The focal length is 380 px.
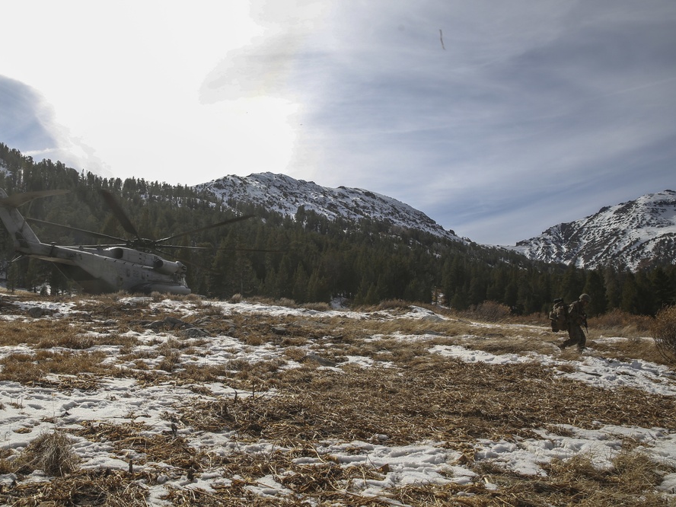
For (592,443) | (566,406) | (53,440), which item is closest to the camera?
(53,440)

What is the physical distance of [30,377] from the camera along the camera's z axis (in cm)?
656

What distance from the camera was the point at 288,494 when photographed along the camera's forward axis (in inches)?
141

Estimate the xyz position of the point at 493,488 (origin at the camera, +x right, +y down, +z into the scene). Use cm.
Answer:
(160, 243, 400)

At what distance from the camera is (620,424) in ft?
20.8

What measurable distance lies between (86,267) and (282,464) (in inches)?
897

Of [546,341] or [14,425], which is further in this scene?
[546,341]

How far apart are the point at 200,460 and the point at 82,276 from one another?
2276 cm

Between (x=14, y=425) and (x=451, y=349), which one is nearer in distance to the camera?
(x=14, y=425)

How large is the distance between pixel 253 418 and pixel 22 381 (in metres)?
4.36

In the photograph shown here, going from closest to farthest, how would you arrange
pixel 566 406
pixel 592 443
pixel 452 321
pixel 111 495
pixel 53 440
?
pixel 111 495
pixel 53 440
pixel 592 443
pixel 566 406
pixel 452 321

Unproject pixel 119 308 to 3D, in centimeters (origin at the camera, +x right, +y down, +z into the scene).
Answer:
(-1006, 255, 1702)

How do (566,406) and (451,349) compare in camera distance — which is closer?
(566,406)

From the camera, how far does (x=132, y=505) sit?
10.3 ft

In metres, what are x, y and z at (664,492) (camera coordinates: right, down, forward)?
(3.33, 2.45, 4.03)

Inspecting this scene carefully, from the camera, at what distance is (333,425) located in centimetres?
547

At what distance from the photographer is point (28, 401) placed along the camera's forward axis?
5.50 m

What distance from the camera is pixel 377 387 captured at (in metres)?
7.89

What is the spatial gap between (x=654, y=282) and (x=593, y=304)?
9.02 metres

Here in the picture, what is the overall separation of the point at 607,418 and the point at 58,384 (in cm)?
939

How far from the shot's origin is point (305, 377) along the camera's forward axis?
821 cm

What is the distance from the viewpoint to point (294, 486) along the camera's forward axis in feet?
12.2

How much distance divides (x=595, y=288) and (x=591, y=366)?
67398mm
